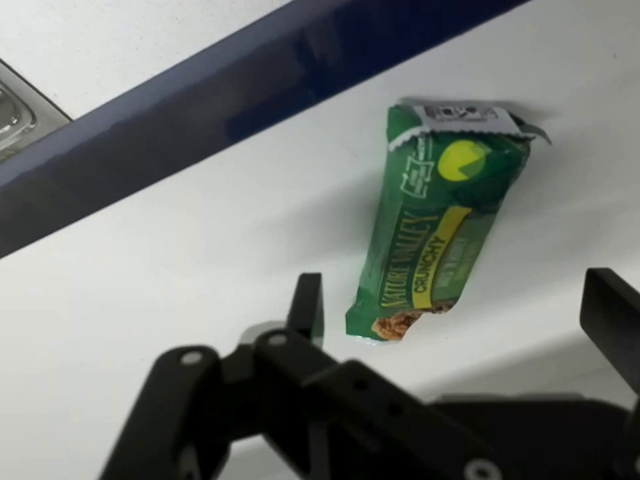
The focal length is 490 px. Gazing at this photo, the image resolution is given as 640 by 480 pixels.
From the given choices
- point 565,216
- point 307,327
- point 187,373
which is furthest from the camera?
point 565,216

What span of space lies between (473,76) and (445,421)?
10.7cm

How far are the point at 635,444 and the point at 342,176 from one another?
0.120 m

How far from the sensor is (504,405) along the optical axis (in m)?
0.091

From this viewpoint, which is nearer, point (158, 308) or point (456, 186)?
point (456, 186)

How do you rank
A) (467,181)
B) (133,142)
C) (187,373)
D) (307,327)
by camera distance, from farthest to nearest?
(133,142), (467,181), (307,327), (187,373)

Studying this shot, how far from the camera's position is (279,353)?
0.355ft

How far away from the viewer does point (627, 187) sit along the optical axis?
192mm

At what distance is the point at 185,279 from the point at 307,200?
0.062m

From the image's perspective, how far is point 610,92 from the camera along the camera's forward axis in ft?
0.507

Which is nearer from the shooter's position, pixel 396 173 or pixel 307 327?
pixel 307 327

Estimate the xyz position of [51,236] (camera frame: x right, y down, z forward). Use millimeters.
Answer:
(-92, -1, 176)

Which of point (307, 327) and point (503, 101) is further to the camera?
point (503, 101)

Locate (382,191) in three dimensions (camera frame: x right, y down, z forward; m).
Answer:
(0.022, -0.017, 0.170)

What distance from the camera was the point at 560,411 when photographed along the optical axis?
8.8 centimetres

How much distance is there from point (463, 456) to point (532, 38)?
0.395 ft

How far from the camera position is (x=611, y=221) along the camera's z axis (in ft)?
0.683

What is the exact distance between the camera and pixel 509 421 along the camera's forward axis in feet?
0.285

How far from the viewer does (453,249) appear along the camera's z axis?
0.174 m

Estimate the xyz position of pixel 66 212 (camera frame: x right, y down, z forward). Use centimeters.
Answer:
(-8.8, -1.0, 17.8)

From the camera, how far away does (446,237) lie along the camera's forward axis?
168mm

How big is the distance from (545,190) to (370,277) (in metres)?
0.079

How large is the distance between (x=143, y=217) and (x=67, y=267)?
1.57 inches
